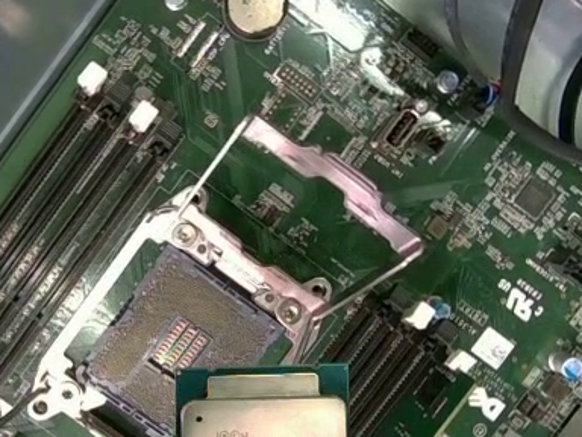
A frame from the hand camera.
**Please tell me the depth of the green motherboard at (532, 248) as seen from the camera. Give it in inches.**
Around 9 inches.

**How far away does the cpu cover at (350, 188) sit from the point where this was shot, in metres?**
Around 0.21 metres.

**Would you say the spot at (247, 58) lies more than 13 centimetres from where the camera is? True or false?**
True.

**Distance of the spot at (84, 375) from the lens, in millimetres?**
Around 207 millimetres.

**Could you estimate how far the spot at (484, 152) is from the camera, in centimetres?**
Around 23 centimetres.

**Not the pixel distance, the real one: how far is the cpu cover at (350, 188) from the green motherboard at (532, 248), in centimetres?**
Around 7 centimetres.

